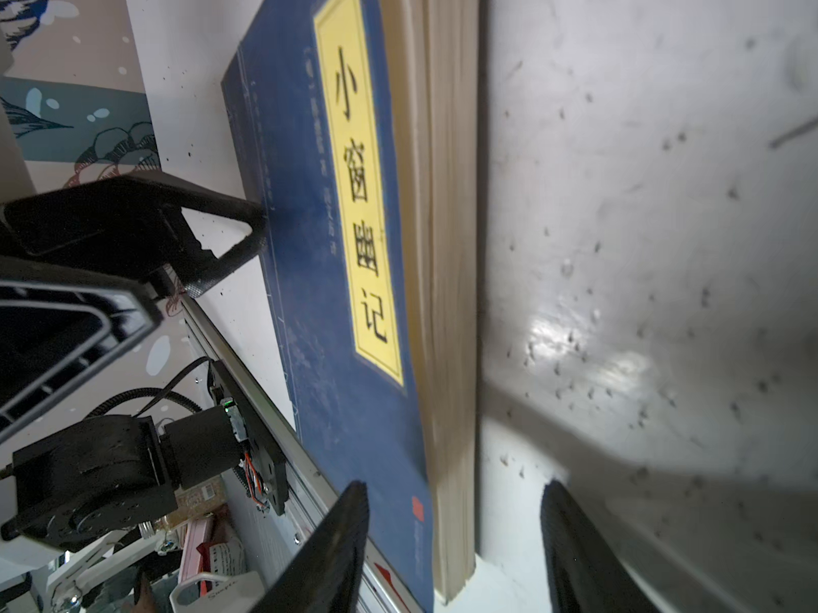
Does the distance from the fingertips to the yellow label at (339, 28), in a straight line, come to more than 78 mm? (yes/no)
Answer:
yes
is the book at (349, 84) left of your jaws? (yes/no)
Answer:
yes
